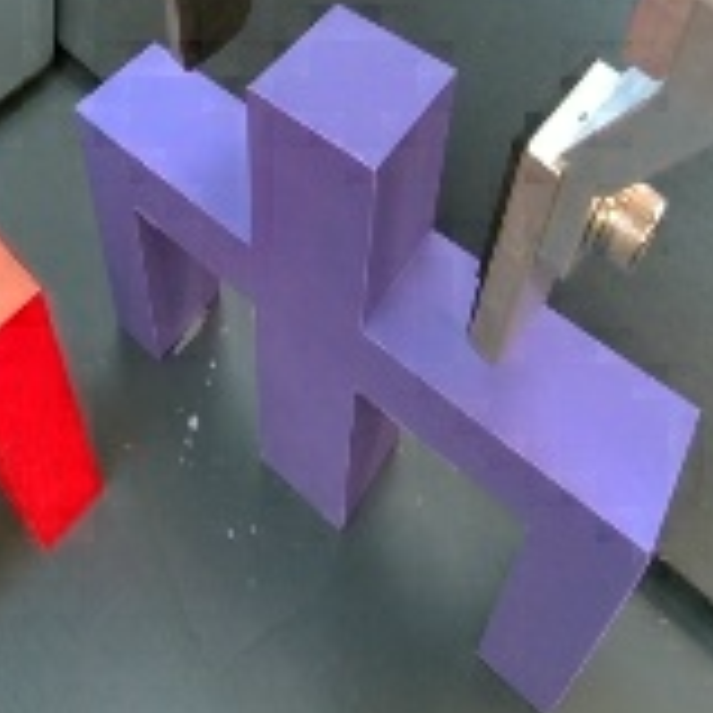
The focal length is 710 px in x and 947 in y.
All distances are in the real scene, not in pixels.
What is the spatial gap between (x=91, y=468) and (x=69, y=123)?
136 mm

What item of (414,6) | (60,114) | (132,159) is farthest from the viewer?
(60,114)

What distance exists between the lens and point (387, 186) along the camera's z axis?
0.436 feet

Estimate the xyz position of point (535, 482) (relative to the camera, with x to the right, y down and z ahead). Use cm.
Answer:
(3.5, 1.8, 14.1)

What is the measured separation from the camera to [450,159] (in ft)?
0.724

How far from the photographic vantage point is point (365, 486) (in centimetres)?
20.6

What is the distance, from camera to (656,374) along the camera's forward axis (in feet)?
0.651

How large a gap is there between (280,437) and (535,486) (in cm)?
8.0

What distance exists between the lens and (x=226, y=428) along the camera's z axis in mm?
217

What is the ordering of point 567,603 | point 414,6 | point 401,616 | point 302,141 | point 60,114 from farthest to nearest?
point 60,114
point 414,6
point 401,616
point 567,603
point 302,141

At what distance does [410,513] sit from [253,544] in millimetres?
46

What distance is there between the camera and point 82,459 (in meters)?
0.188

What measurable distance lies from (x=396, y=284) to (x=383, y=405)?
21 mm

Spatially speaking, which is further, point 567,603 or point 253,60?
point 253,60

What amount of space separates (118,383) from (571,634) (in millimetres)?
143

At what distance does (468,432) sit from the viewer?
0.147 m

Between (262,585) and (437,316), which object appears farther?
(262,585)

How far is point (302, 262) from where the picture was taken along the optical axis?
5.96 inches

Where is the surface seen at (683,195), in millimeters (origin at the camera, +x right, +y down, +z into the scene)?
(89, -33, 196)

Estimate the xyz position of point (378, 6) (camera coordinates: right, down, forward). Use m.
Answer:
(0.007, -0.088, 0.231)

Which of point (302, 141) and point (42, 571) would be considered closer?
point (302, 141)

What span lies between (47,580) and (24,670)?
19mm

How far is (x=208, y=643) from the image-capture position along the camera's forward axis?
186mm
